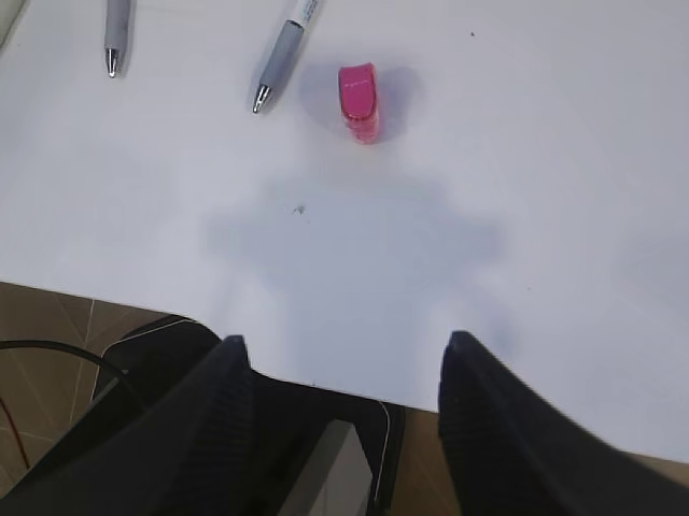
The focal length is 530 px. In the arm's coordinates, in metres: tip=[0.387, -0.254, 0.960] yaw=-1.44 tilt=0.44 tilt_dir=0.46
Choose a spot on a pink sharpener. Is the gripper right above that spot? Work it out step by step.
Pink sharpener: pixel (359, 100)
Going straight down, the gripper lands at: (383, 279)
Gap right in the picture ~ -0.011 m
Gap up in the picture ~ 0.093 m
Picture right, in the arm's axes = (cos(yaw), sin(yaw)) = (cos(-1.44), sin(-1.44)) = (0.130, -0.991)
Picture up, in the arm's axes = (-sin(yaw), cos(yaw)) = (0.991, 0.130)
Move = gap right * picture right + gap up * picture up = -0.011 * (0.130, -0.991) + 0.093 * (0.991, 0.130) = (0.091, 0.023) m
Target = tip + move = (0.387, -0.254) + (0.091, 0.023) = (0.478, -0.231) m
Distance to move = sqrt(0.091**2 + 0.023**2) = 0.094 m
Lined up (within 0.02 m)? 0.094 >= 0.02, so no
